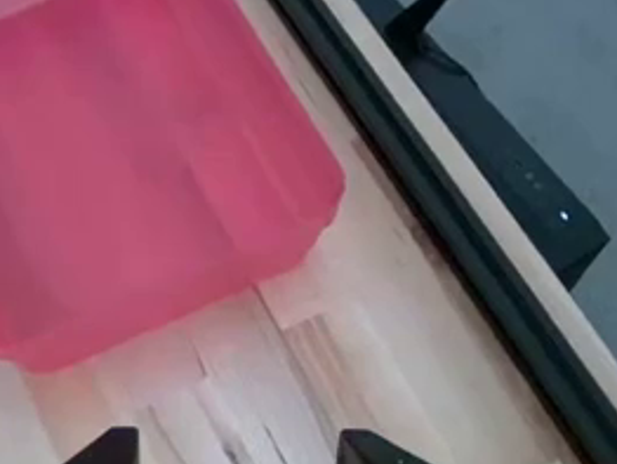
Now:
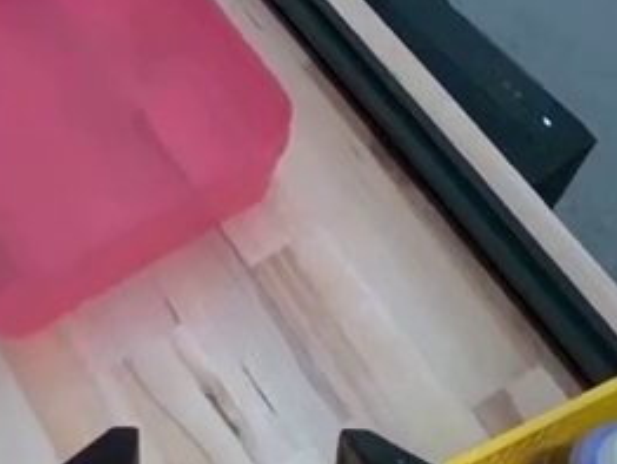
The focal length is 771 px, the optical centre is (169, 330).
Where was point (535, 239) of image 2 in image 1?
[564, 336]
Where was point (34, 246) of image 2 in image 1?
[70, 283]
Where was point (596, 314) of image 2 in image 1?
out of view
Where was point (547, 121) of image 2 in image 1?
[565, 215]
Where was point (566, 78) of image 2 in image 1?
[579, 173]
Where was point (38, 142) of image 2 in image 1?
[85, 182]
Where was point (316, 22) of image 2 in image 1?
[370, 100]
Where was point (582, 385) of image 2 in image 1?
out of view
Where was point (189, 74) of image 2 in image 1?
[240, 134]
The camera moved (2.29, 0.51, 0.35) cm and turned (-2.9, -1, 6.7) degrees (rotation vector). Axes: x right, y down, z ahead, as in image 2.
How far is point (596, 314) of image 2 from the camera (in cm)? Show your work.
Match in image 1: out of view, so can't triangulate
Estimated depth ≈ 35.1 cm
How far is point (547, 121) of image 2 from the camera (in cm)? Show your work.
Match in image 1: (565, 215)
Lens distortion: small
Corrected for the turn = (565, 215) rotated by (2.9, 1, -6.7) degrees = (568, 126)
Shift in x = 568 − 547 = 21 px
Pixels from centre = 568 − 169 = 399 px
Depth = (focal length × move right − pixels from centre × move ahead) / shift = (771 × 2.29 − 399 × 0.35) / 21 = (1765.59 − 139.65) / 21 = 1625.94 / 21 = 77.4 cm
